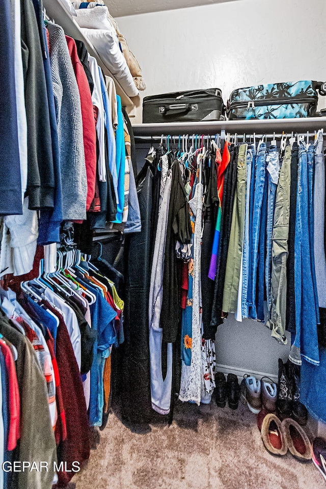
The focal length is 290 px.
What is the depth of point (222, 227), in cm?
143.2
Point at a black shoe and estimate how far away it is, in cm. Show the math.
Location: (296, 395)
Opposite edges: (291, 362), (301, 426)
Size in the image = √((301 - 291)² + (426 - 362)²) = 65 px
Physical size ≈ 36.2 cm
Depth = focal length × physical size / size in the image = 290 × 36.2 / 65 = 161.5 cm
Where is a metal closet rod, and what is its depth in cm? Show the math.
Location: (232, 134)
Opposite edges: (134, 137), (316, 132)
Size in the image = √((316 - 134)² + (137 - 132)²) = 182 px
Physical size ≈ 98.1 cm
Depth = focal length × physical size / size in the image = 290 × 98.1 / 182 = 156.3 cm
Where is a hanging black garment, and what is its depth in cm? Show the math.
Location: (138, 310)
Opposite edges: (134, 422), (146, 165)
Size in the image = √((146 - 134)² + (422 - 165)²) = 257 px
Physical size ≈ 131.8 cm
Depth = focal length × physical size / size in the image = 290 × 131.8 / 257 = 148.7 cm
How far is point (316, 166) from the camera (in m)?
1.317
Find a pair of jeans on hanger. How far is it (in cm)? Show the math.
Location: (304, 266)
Opposite edges: (301, 142), (304, 359)
Size in the image = √((304 - 301)² + (359 - 142)²) = 217 px
Physical size ≈ 97.6 cm
Depth = focal length × physical size / size in the image = 290 × 97.6 / 217 = 130.4 cm
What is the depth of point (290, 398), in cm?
162.3
